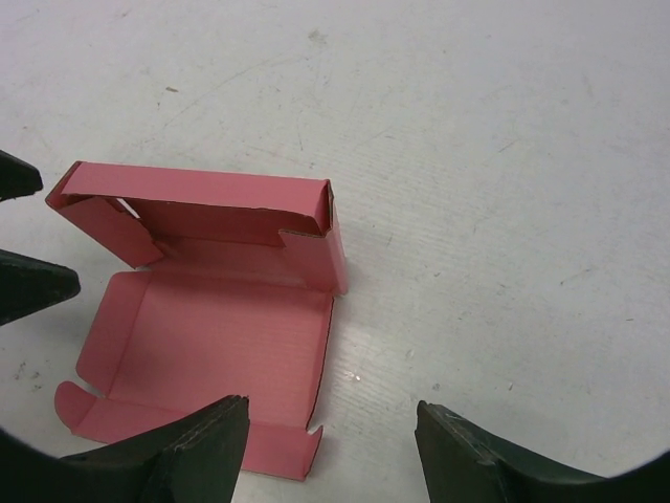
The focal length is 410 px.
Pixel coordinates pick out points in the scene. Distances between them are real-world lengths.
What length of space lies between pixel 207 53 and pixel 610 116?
12.17 inches

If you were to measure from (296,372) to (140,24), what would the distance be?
34.9 cm

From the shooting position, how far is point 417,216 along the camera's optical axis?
0.26 m

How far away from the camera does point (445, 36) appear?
321mm

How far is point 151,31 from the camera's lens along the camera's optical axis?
36.7 cm

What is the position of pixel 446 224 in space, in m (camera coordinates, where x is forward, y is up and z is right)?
(0.251, 0.015, 0.069)

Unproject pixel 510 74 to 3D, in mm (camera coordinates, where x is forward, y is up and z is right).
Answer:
(296, 127, 129)

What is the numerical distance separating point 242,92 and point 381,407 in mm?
250

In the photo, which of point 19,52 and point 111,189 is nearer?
point 111,189

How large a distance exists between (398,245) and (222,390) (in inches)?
5.09

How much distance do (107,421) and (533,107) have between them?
0.33m

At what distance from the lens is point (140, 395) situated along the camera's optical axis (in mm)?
227

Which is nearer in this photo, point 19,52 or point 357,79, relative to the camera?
point 357,79

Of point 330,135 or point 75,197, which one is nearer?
point 75,197

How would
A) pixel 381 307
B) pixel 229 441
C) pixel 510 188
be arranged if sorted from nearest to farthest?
pixel 229 441 → pixel 381 307 → pixel 510 188

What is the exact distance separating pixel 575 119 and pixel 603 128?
18 mm

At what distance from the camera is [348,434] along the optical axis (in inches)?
8.16

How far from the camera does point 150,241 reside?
9.32 inches

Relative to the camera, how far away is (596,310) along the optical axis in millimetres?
218

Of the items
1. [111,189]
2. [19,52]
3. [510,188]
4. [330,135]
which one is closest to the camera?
[111,189]

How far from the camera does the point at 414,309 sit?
0.758ft

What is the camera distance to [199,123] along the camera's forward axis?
31.2 cm

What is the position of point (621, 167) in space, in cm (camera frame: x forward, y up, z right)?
(25.3, 5.2, 17.9)
